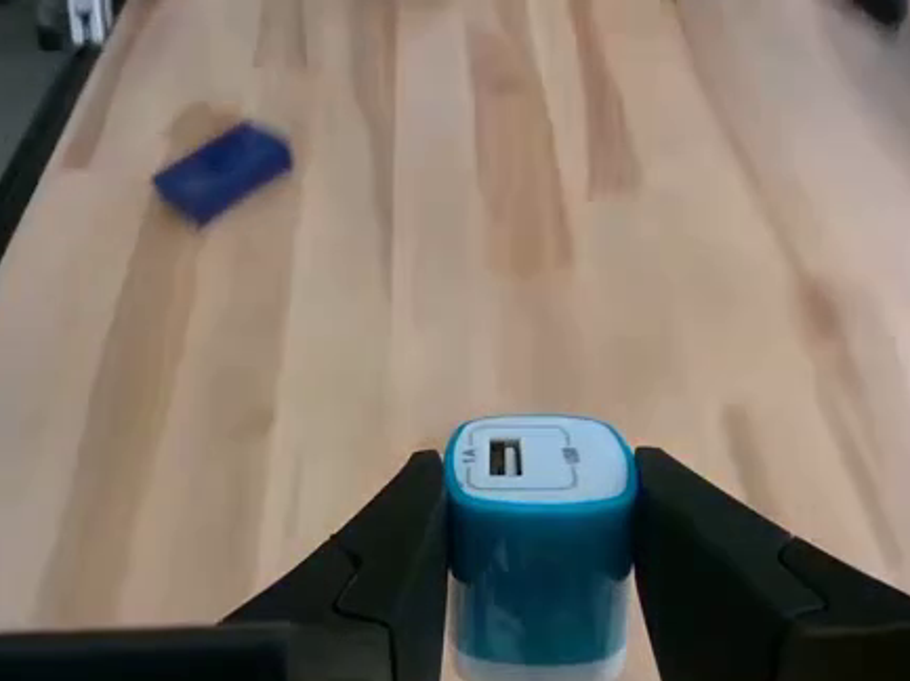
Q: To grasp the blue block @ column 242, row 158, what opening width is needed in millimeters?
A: 34 millimeters
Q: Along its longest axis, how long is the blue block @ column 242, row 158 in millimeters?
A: 63 millimeters
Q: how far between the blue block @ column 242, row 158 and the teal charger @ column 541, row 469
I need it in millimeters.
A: 301 millimeters
